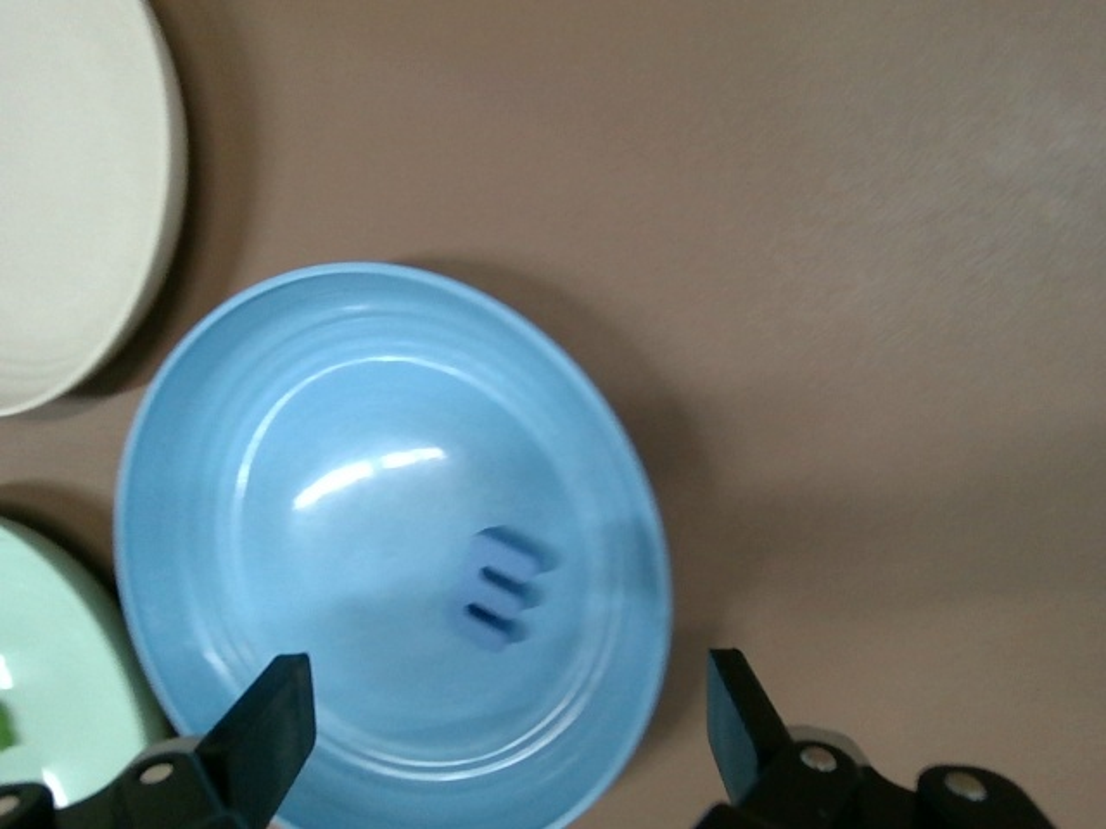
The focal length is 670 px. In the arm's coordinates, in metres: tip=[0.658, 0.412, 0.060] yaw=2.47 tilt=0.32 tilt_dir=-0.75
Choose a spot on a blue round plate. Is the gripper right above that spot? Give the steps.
Blue round plate: at (377, 482)
Going straight down, the gripper lands at: (568, 594)
Error right in the image ≈ -0.066 m
Error up in the image ≈ 0.033 m
Image right, in the arm's axes = (cos(yaw), sin(yaw)) = (cos(2.47), sin(2.47)) = (-0.783, 0.622)
Image up, in the arm's axes = (-sin(yaw), cos(yaw)) = (-0.622, -0.783)
Move = error right · image right + error up · image up = -0.066 · (-0.783, 0.622) + 0.033 · (-0.622, -0.783) = (0.031, -0.067) m
Goal = tip + move = (0.658, 0.412) + (0.031, -0.067) = (0.689, 0.345) m
Length of the move = √(0.031² + (-0.067)²) = 0.074 m
Lined up (within 0.02 m)? 0.074 ≥ 0.02, so no
